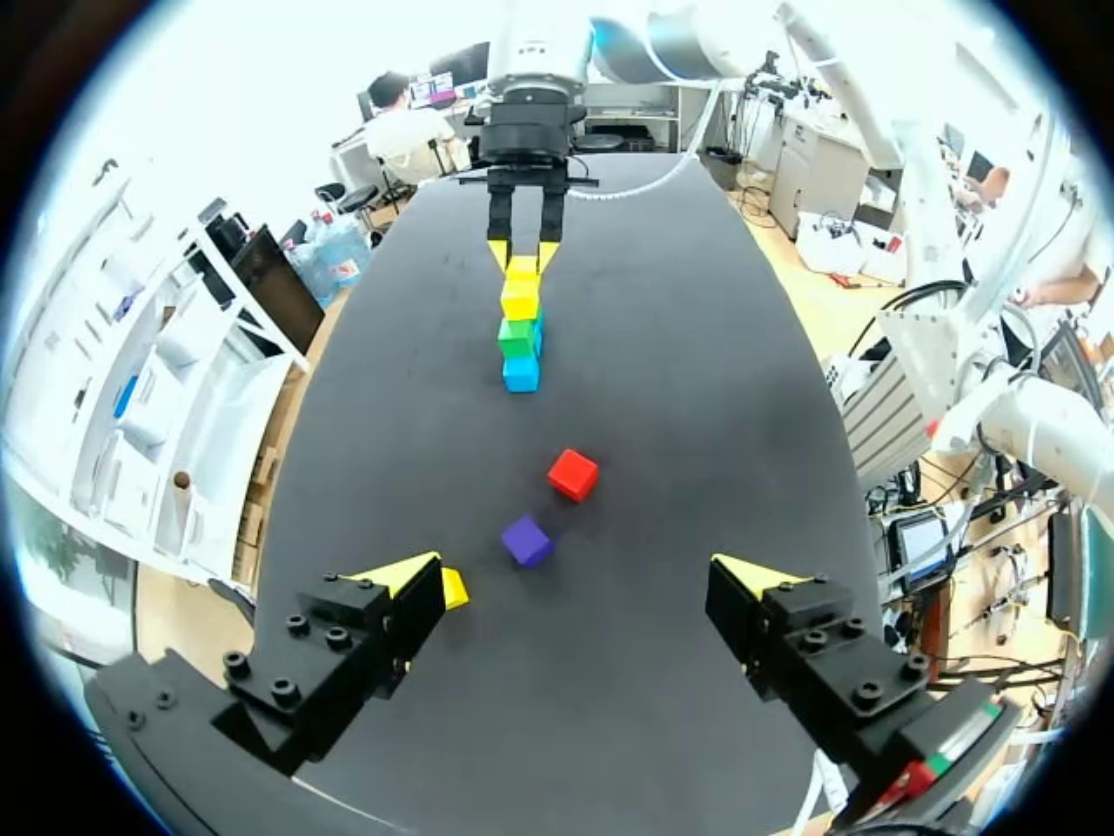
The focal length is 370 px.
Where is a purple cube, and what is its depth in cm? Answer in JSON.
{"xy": [524, 539], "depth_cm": 28.0}
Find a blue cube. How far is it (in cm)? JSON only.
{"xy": [519, 370], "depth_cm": 35.9}
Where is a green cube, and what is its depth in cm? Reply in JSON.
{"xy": [516, 335], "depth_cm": 34.2}
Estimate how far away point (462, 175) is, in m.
0.724
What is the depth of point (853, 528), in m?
0.274
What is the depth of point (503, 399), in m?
0.381
